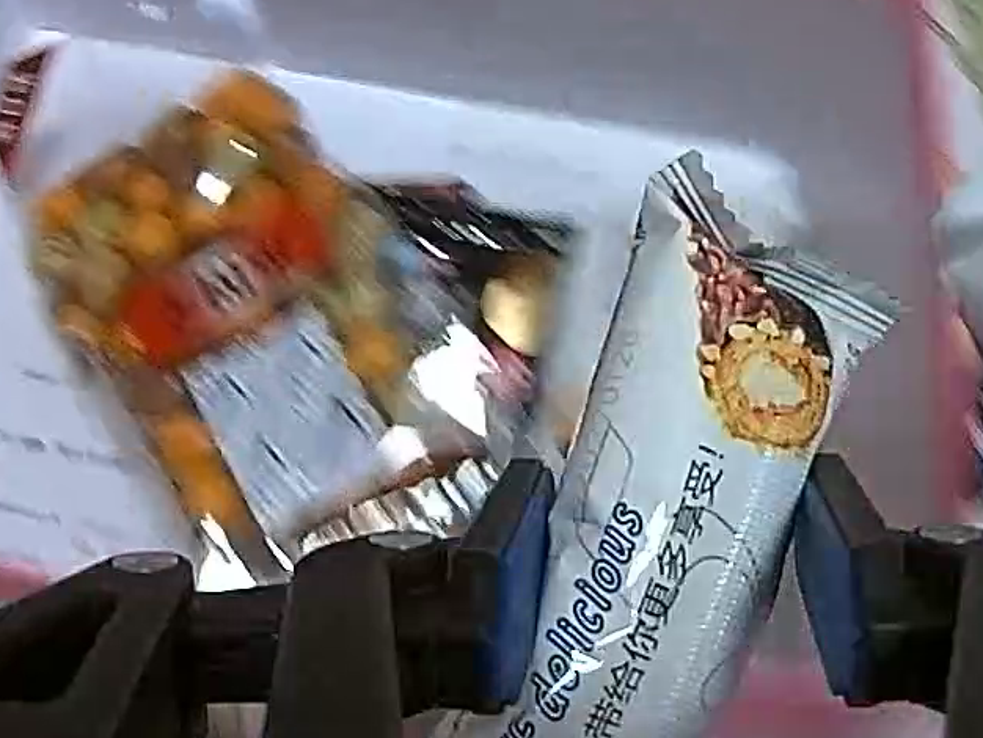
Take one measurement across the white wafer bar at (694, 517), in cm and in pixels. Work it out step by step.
Real size ≈ 2.9 cm
Endpoints: (560, 470), (784, 549)
Size in the image = √((784 - 560)² + (549 - 470)²) = 238 px
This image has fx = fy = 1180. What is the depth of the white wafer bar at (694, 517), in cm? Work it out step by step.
Depth = focal length × real size / size in the image = 1180 × 2.9 / 238 = 14.4 cm
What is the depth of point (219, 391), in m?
0.279
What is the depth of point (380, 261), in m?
0.307
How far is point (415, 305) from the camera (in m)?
0.309
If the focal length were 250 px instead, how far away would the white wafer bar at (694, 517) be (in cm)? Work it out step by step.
Depth = focal length × real size / size in the image = 250 × 2.9 / 238 = 3.0 cm
